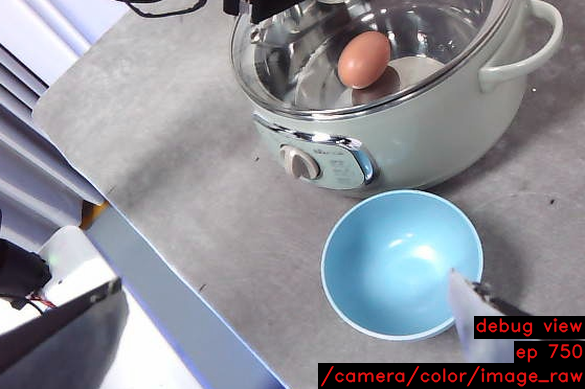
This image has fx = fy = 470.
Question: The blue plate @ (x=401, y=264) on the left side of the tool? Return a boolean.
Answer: false

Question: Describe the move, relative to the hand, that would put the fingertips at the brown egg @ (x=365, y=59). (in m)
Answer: 0.067 to the right; 0.036 up; 0.332 forward

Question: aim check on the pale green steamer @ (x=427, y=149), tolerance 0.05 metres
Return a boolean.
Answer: false

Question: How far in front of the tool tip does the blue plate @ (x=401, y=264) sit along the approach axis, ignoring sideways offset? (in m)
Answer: 0.236

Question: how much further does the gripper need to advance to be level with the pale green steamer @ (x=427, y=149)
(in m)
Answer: 0.235

